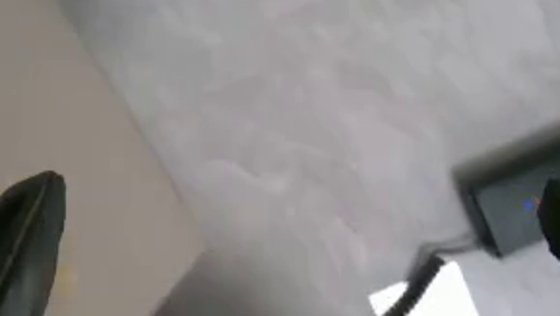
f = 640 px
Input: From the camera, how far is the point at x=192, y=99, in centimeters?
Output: Around 71.2 cm.
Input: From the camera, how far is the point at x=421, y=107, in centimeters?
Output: Around 70.1 cm.
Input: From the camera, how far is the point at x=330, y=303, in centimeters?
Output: Around 71.4 cm.
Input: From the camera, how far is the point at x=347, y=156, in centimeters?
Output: Around 70.4 cm.
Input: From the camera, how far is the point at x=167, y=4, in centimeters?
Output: Around 71.7 cm.
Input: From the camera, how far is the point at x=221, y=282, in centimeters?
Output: Around 71.5 cm.
